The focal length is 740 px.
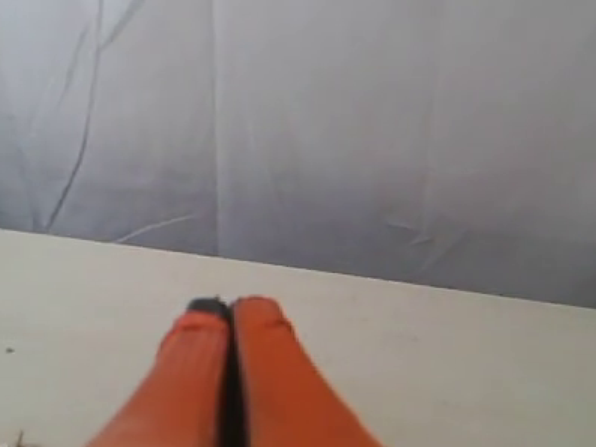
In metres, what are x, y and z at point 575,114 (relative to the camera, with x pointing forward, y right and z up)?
(0.768, 0.278, 0.111)

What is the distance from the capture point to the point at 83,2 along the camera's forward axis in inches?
32.86

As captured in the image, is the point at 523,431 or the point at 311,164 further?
the point at 311,164

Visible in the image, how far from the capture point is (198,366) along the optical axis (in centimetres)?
9.3

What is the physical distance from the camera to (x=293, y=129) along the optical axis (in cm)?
84.8

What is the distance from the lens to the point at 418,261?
892 mm

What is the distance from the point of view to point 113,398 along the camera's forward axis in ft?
1.992

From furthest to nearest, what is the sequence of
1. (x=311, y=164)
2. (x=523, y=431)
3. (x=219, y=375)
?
(x=311, y=164) → (x=523, y=431) → (x=219, y=375)

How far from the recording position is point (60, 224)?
1.005m

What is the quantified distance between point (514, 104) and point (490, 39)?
0.073m

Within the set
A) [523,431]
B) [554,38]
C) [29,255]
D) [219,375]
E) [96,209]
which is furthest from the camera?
[96,209]

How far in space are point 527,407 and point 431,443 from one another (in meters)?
0.093

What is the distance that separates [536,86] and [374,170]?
0.192m

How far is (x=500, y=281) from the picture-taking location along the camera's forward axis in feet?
2.880

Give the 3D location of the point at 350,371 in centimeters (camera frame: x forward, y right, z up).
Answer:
(64.9, 4.4, -12.4)

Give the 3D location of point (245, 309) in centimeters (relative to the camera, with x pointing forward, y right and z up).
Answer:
(11.3, -0.8, -1.3)

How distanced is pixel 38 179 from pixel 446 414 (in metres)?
0.629

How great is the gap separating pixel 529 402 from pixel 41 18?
66.9 cm

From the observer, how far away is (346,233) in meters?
0.896

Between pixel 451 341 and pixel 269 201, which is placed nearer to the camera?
pixel 451 341

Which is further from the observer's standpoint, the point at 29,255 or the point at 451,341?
the point at 29,255

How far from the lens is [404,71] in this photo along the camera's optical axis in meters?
0.786

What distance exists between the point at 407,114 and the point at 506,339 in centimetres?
25.6
